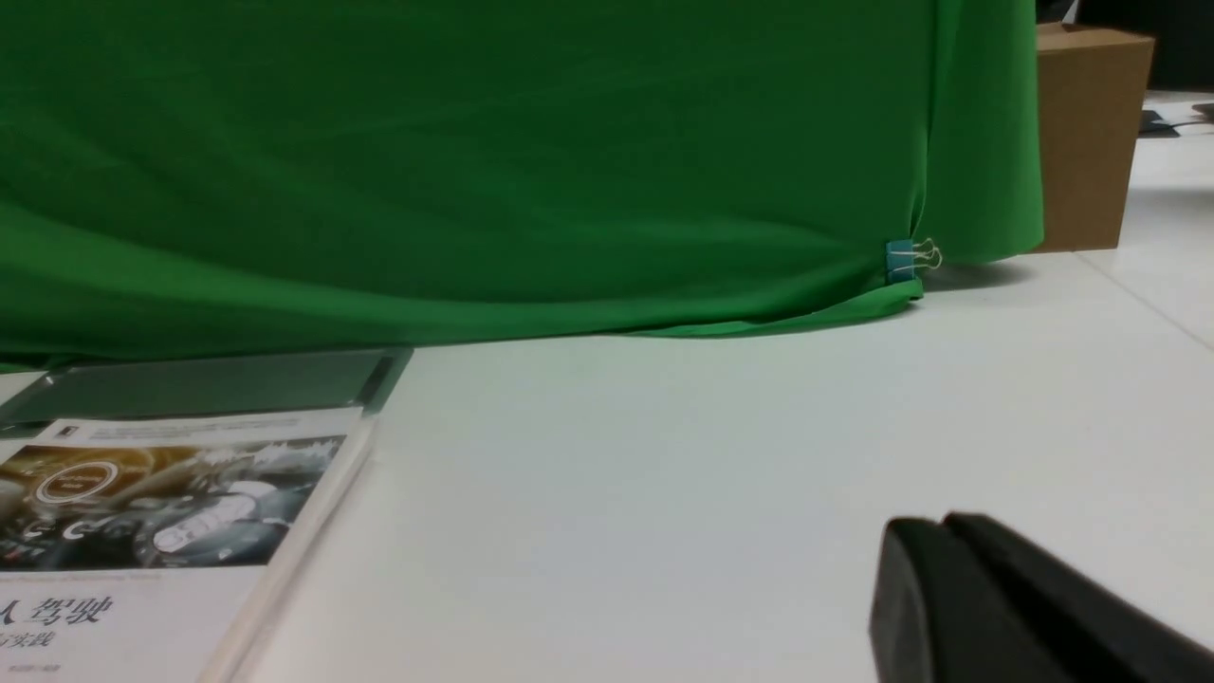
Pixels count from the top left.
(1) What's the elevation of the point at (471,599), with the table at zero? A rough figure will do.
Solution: roughly 0 centimetres
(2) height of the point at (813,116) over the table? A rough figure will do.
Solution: roughly 14 centimetres
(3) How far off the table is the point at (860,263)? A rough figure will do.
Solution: roughly 3 centimetres
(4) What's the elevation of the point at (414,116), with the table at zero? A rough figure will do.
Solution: roughly 17 centimetres
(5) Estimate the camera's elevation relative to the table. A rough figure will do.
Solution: roughly 26 centimetres
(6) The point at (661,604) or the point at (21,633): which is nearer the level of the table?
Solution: the point at (661,604)
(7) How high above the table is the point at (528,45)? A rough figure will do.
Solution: roughly 21 centimetres
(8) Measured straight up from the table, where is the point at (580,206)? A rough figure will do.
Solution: roughly 9 centimetres
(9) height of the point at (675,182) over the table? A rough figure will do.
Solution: roughly 10 centimetres
